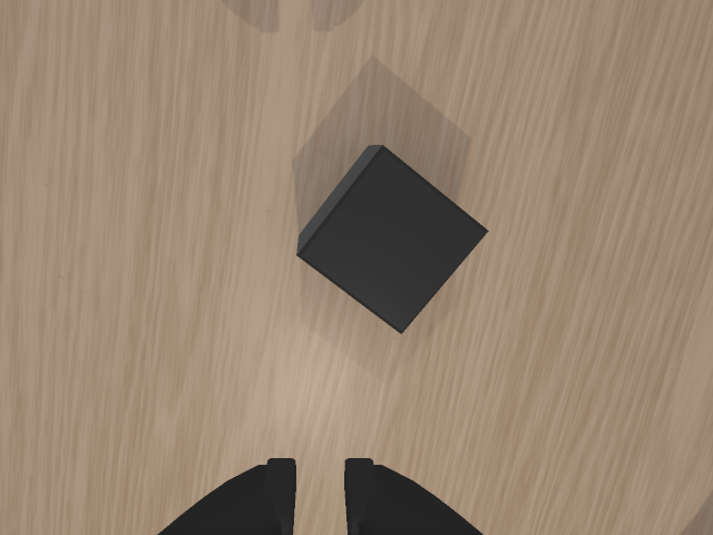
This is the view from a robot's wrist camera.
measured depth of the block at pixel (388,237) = 221 millimetres
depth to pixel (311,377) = 290 millimetres
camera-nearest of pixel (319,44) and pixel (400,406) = pixel (319,44)
